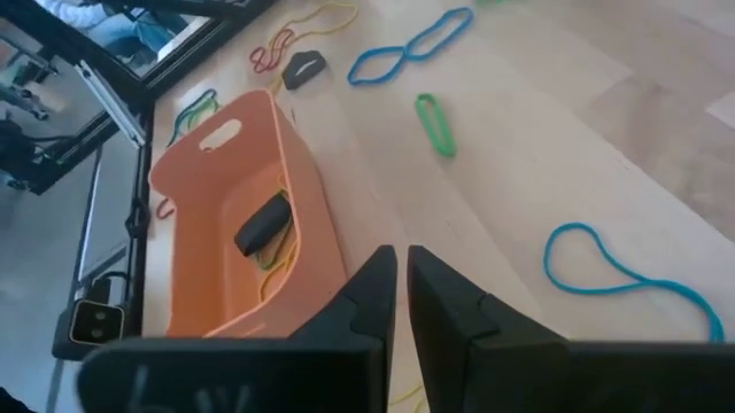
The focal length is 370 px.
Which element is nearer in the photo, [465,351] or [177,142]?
[465,351]

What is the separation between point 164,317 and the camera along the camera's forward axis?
0.358 metres

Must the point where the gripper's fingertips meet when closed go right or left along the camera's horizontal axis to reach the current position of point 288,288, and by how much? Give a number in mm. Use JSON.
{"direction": "left", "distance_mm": 52}

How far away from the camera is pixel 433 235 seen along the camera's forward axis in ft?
0.866

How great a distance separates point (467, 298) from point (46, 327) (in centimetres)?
253.7

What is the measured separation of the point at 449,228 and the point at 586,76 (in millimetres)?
150

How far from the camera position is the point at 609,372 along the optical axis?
1.35 inches

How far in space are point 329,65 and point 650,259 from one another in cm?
36.3

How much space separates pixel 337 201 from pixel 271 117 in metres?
0.096

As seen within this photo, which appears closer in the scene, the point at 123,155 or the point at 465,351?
the point at 465,351

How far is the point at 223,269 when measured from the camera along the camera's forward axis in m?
0.339

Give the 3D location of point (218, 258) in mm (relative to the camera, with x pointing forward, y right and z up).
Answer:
(343, -136, -49)

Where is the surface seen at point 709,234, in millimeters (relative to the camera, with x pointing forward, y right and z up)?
(189, 176, -15)

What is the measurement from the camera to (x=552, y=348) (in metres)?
0.043

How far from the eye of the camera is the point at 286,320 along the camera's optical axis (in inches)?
8.38

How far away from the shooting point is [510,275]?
22.5 centimetres

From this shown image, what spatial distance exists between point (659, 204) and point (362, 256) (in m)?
0.188

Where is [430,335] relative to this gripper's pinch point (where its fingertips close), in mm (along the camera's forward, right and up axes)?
(-23, 4, -12)

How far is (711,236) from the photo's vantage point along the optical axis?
0.188m

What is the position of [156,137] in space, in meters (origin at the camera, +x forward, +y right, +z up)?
(0.566, -0.319, 0.104)

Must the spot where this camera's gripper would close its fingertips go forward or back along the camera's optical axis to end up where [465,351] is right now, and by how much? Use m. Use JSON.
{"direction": "back", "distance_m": 0.045}

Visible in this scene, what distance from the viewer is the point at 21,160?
2.109 feet

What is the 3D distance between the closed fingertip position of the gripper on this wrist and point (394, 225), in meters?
0.174

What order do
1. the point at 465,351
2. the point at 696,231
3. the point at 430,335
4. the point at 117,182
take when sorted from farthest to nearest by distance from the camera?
1. the point at 117,182
2. the point at 696,231
3. the point at 430,335
4. the point at 465,351

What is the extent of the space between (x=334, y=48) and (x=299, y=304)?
341 millimetres

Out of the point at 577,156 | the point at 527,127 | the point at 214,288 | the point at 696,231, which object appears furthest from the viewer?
the point at 214,288

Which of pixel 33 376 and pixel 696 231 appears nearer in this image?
pixel 696 231
